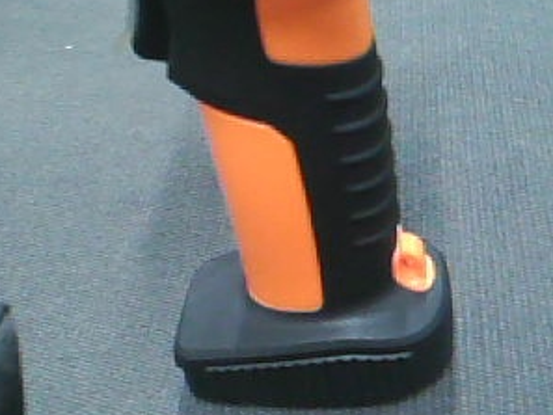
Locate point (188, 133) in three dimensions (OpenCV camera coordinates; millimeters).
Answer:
(-36, -31, 378)

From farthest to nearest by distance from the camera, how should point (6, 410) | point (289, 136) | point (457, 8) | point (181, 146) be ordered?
point (457, 8)
point (181, 146)
point (289, 136)
point (6, 410)

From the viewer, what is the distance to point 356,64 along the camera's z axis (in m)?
0.21

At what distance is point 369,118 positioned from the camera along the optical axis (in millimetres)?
222

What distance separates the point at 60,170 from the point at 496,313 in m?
0.18

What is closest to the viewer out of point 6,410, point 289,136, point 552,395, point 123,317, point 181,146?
point 6,410

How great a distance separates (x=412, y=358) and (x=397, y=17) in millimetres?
215

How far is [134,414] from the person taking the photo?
27.4 cm

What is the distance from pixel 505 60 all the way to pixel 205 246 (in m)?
0.15

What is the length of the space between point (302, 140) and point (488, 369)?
9.3 cm

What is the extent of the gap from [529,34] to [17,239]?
0.746 ft

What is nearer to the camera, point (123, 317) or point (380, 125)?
point (380, 125)

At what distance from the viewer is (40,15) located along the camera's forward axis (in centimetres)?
48.2

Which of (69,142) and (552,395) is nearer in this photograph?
(552,395)

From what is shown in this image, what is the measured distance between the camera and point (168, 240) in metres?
0.33

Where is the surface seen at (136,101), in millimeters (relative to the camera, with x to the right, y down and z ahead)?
(-61, -46, 403)

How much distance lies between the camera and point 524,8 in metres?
0.41

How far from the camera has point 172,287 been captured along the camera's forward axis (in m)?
0.31

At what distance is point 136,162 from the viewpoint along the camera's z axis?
0.37 meters

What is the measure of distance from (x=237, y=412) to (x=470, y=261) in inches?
3.46

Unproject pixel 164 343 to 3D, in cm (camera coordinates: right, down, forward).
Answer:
(-3.4, 4.1, 29.3)

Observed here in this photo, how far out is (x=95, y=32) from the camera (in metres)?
0.46

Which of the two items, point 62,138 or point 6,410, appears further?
point 62,138
